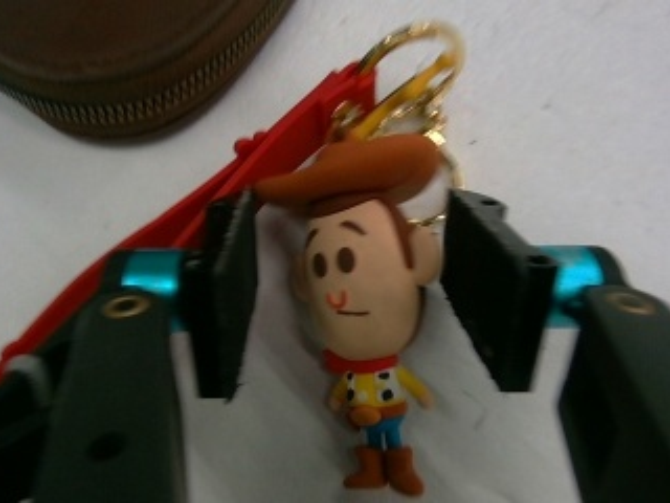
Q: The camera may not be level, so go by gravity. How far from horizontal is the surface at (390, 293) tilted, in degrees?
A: 21
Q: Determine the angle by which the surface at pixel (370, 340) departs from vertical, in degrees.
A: 59
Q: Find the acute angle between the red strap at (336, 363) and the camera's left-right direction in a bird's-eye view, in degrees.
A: 5
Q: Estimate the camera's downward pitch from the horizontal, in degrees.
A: 70
